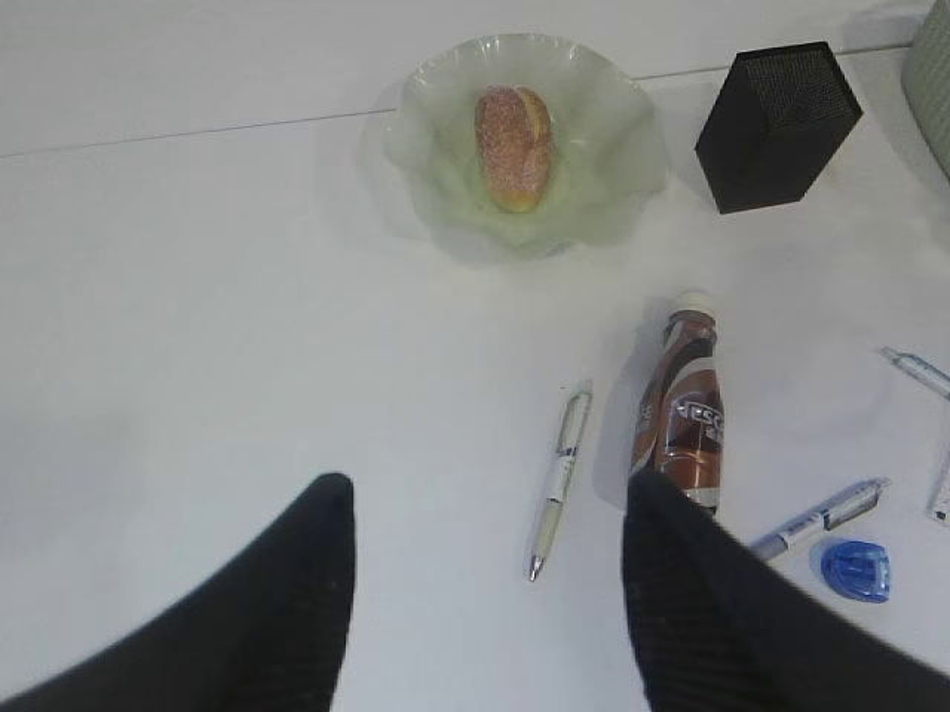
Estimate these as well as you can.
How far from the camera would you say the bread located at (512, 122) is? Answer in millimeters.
565
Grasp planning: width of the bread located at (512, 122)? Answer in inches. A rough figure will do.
2
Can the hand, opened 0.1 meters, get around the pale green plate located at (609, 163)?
No
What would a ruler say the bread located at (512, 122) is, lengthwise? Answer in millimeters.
97
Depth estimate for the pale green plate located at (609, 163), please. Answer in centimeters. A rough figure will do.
61
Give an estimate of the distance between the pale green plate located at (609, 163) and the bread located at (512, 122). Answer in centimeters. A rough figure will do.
10
